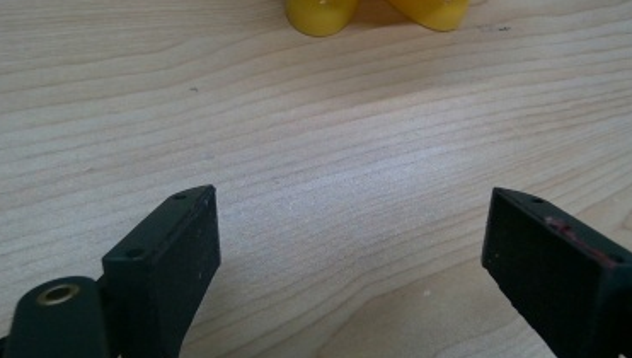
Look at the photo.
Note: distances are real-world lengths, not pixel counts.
Query: Straight-line distance, pixel [452, 5] to pixel [235, 164]? Roughly is fine.
Result: 12 centimetres
Query: Along the viewing direction, how far away is pixel [271, 132]? Roughly is fine.
Result: 14 centimetres
Query: Give me the depth of pixel [581, 24]. Roughly is fine.
Result: 20 centimetres
Query: ok so pixel [235, 164] and pixel [452, 5], which one is further away from the camera in this shot
Result: pixel [452, 5]
Query: From where this photo was taken, how far away is pixel [128, 246]? Roughly is fine.
Result: 7 centimetres
Query: how far behind pixel [501, 205], depth-wise, is pixel [65, 28]? Roughly is fine.
Result: 6 centimetres
Query: What's the straight distance from pixel [581, 24] over to pixel [271, 132]? Roughly is fine.
Result: 19 centimetres
